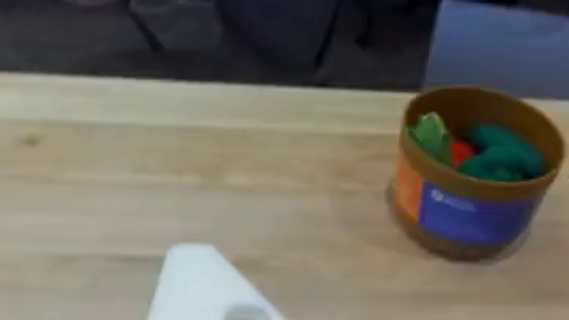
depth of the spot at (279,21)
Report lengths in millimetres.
The camera sees the spot at (279,21) at a depth of 1375 millimetres.

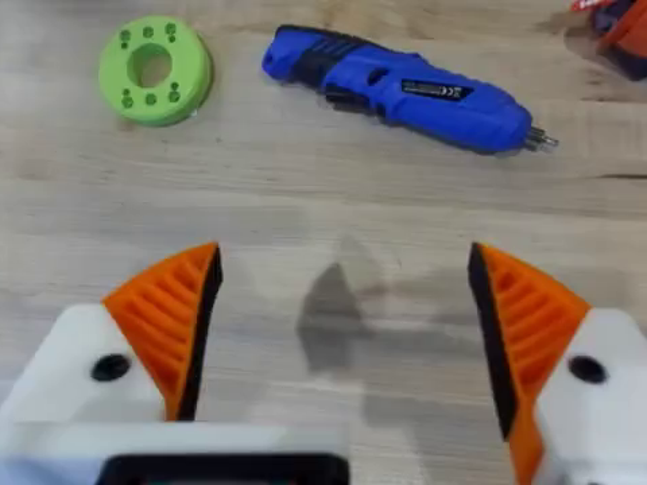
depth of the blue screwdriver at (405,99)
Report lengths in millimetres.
The camera sees the blue screwdriver at (405,99) at a depth of 352 millimetres.

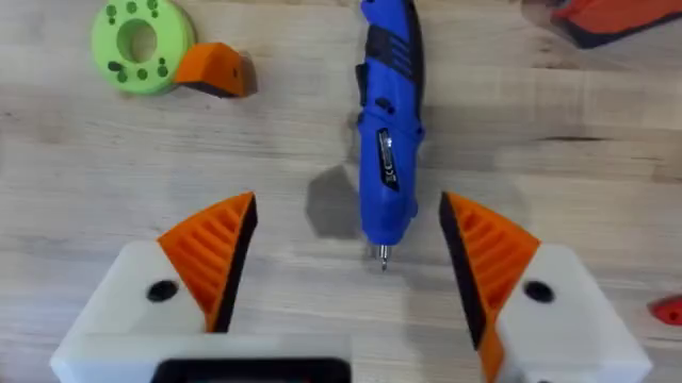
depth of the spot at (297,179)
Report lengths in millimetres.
The camera sees the spot at (297,179) at a depth of 360 millimetres.

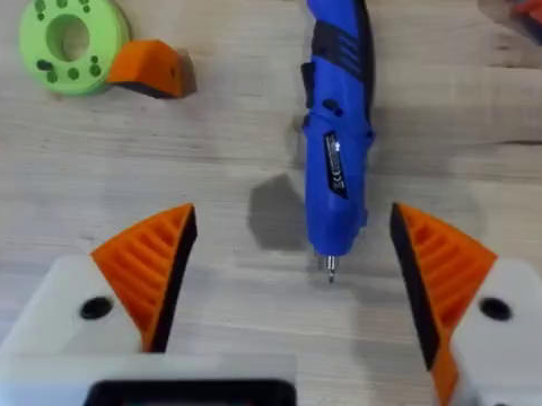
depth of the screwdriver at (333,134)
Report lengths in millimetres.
The camera sees the screwdriver at (333,134) at a depth of 303 millimetres.

